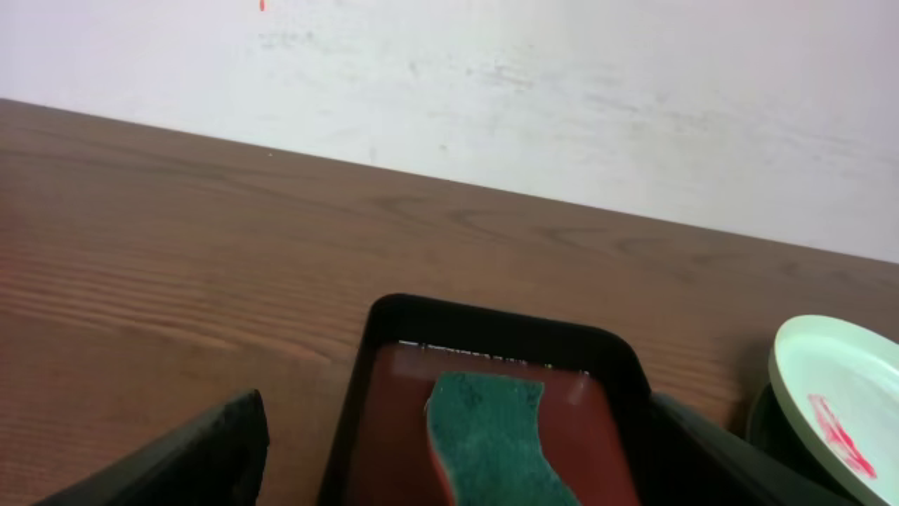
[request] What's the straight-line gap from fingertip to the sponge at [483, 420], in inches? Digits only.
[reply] 6.8
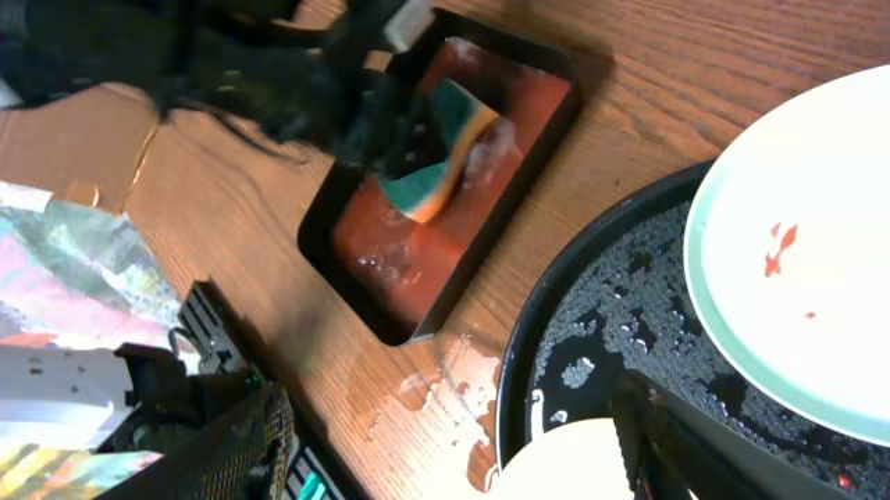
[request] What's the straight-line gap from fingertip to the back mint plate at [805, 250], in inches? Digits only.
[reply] 10.1
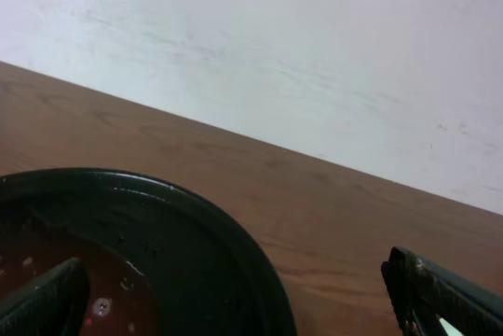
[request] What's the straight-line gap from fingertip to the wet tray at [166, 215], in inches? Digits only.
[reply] 10.8
